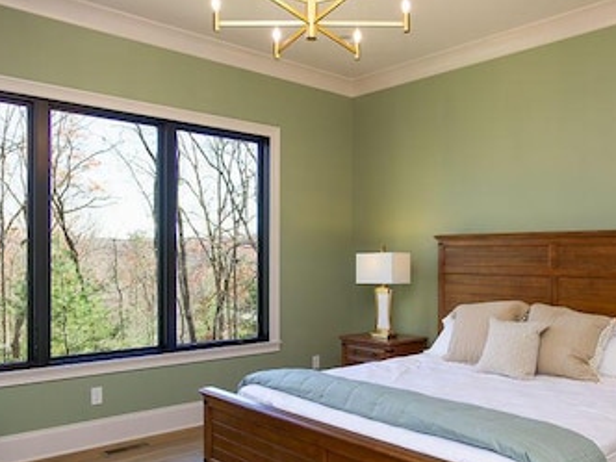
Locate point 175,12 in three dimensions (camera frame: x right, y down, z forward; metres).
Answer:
(-0.86, -1.43, 4.17)

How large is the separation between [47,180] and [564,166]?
343 cm

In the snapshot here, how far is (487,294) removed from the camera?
13.9ft

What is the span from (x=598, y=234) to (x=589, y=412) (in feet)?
5.00

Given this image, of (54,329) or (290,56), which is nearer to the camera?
(54,329)

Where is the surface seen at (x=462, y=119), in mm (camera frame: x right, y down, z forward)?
(1230, -865, 4666)

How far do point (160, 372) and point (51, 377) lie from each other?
2.45 ft

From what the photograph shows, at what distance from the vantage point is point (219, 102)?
188 inches

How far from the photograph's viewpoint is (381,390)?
2751 millimetres

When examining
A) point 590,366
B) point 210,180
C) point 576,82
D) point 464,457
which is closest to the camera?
point 464,457

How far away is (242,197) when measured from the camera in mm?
4963

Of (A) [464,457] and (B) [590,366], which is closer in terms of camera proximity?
(A) [464,457]

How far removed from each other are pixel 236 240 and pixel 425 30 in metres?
2.15

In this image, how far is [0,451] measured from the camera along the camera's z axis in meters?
3.66

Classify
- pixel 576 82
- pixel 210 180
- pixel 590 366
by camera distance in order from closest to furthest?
1. pixel 590 366
2. pixel 576 82
3. pixel 210 180

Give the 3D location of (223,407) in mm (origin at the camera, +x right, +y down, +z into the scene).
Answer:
(-451, 960, 3171)

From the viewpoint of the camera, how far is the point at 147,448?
400 cm

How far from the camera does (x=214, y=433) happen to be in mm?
3246

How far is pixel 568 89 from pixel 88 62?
322cm

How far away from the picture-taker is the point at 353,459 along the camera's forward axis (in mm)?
2365

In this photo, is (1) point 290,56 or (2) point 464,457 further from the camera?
(1) point 290,56

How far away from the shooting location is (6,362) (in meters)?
3.82

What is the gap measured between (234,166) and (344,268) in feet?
4.53
